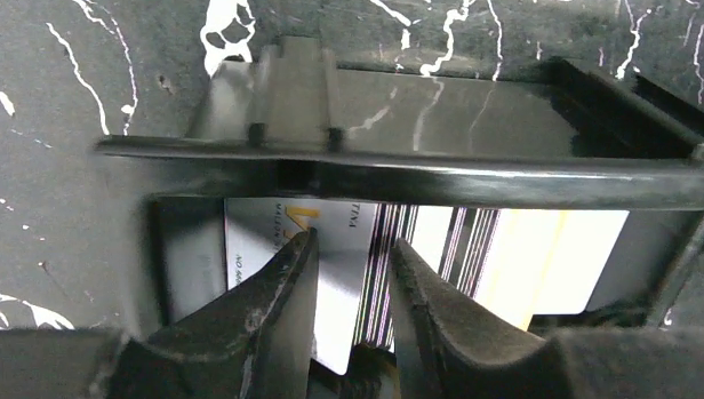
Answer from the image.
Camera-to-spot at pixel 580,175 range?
3.6 inches
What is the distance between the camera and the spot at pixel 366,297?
6.4 inches
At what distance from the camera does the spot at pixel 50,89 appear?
6.1 inches
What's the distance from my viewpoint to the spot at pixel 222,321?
3.2 inches
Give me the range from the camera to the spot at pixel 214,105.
4.8 inches
